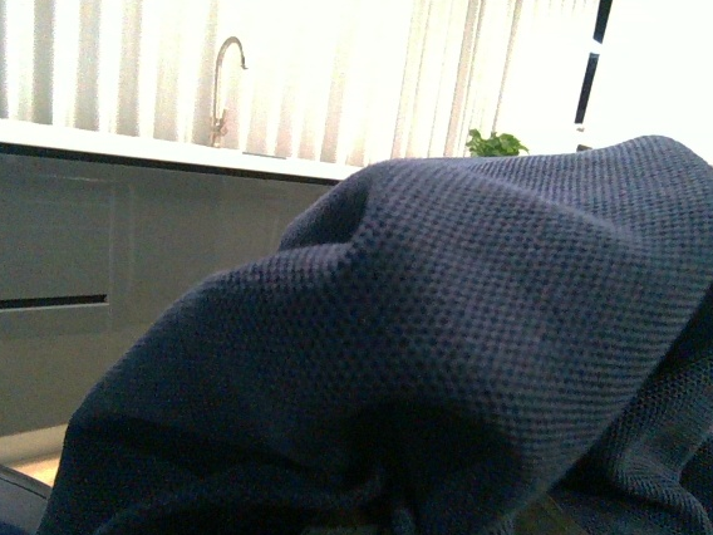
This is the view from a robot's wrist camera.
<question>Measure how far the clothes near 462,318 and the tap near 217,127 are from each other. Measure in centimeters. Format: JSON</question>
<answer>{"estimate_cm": 163.7}</answer>
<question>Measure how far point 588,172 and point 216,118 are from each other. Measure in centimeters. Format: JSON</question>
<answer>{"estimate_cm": 164.0}</answer>
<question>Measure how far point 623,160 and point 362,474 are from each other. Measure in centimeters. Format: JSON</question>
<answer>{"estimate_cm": 6.0}</answer>
